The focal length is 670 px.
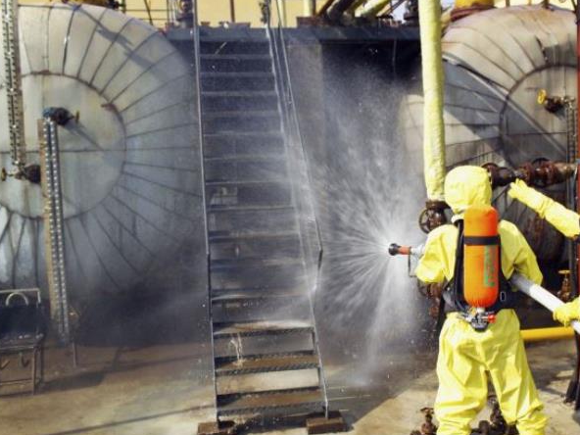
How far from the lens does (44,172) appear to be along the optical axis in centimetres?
748

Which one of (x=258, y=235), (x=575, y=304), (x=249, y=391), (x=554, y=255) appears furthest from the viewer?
(x=554, y=255)

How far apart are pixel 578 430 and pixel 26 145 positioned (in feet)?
21.0

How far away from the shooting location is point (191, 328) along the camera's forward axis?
29.2ft

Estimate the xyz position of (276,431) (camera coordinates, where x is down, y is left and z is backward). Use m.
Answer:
(1.77, 0.11, -5.57)

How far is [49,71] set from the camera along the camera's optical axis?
777 centimetres

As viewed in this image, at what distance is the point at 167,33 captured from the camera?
28.8ft

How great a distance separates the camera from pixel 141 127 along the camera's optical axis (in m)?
7.86

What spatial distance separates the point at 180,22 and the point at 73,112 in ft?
13.2

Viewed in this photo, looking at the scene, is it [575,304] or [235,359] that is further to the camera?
[235,359]

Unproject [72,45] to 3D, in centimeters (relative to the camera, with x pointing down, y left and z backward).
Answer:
(-195, 246, -781)

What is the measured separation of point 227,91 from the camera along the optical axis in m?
8.50

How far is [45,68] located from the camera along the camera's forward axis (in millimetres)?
7763

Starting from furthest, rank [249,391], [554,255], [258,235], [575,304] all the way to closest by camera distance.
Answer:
1. [554,255]
2. [258,235]
3. [249,391]
4. [575,304]

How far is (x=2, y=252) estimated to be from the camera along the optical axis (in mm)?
7955

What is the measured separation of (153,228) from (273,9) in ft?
34.9

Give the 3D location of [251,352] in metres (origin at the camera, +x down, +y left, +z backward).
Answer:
(1.46, 0.42, -7.31)

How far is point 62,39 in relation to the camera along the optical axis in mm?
7821

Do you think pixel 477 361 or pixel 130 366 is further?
pixel 130 366

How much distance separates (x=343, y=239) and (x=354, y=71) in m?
2.54

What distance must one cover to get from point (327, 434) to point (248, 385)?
47.7 inches

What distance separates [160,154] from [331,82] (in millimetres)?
2867

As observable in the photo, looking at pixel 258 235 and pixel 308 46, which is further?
pixel 308 46
